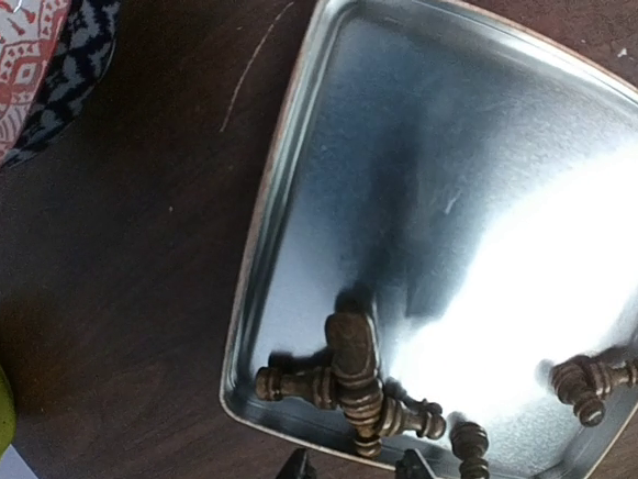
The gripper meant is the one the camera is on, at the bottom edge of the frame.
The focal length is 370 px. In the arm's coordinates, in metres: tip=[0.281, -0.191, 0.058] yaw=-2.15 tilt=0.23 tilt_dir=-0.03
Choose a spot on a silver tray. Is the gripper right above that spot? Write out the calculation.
Silver tray: at (465, 175)
Spot straight below the gripper: (367, 402)
Offset right in the image ≈ 0.031 m
Offset up in the image ≈ 0.079 m
Image right, in the arm's axes = (cos(yaw), sin(yaw)) = (cos(-2.15), sin(-2.15)) = (-0.547, -0.837)
Image up, in the arm's axes = (-sin(yaw), cos(yaw)) = (0.837, -0.547)
Move = offset right * image right + offset up * image up = 0.031 * (-0.547, -0.837) + 0.079 * (0.837, -0.547) = (0.049, -0.069) m
Goal = tip + move = (0.281, -0.191) + (0.049, -0.069) = (0.330, -0.260) m
Length of the move = sqrt(0.049^2 + (-0.069)^2) = 0.085 m
Lined up (within 0.02 m)? 0.085 >= 0.02, so no
